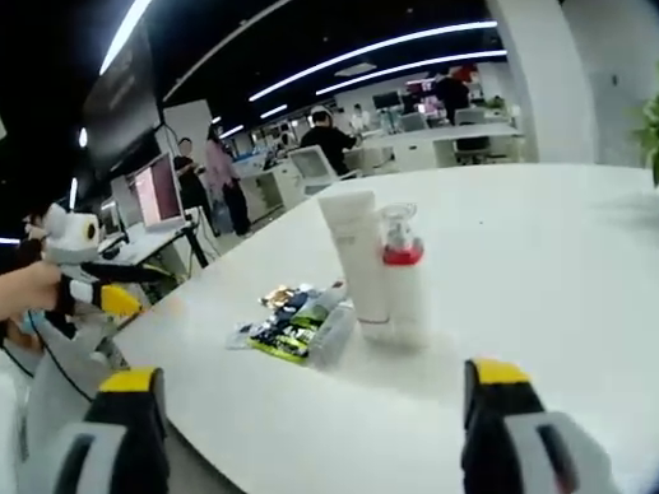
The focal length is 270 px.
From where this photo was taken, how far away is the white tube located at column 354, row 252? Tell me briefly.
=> About 27.8 centimetres from the camera.
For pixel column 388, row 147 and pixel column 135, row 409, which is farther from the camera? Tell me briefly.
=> Pixel column 388, row 147.
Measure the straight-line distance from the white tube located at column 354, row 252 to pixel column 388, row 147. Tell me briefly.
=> About 236.1 centimetres apart.
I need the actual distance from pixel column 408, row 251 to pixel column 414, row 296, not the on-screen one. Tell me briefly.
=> About 4.8 centimetres apart.
